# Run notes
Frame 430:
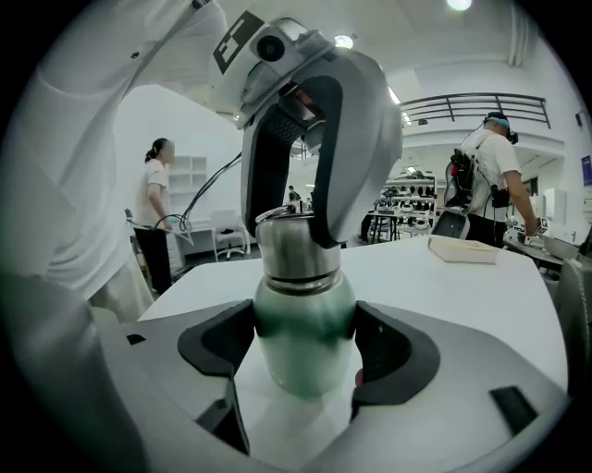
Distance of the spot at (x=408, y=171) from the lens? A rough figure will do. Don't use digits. Ten feet.
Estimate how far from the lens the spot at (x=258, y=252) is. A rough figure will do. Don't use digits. Nine feet.
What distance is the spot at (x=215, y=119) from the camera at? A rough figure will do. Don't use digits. Seven feet.
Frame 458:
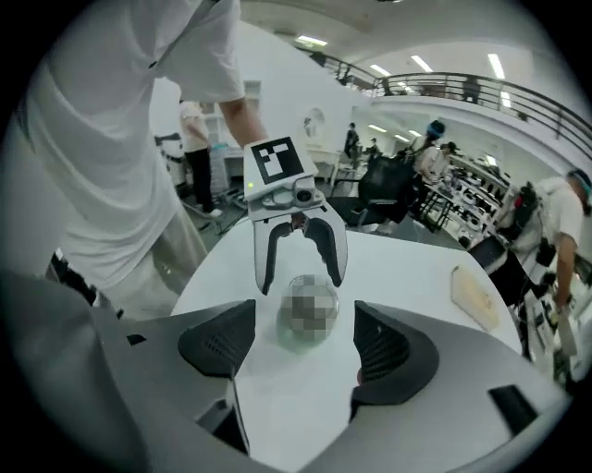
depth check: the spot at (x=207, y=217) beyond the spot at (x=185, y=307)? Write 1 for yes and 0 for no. 1
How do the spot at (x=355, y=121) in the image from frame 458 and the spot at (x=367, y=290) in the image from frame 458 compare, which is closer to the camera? The spot at (x=367, y=290) in the image from frame 458.
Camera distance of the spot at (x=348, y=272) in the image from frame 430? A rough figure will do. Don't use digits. One foot.
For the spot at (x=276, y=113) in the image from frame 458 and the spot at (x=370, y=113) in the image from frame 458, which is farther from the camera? The spot at (x=370, y=113) in the image from frame 458.
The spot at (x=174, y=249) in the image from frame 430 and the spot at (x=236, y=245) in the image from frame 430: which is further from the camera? The spot at (x=236, y=245) in the image from frame 430.
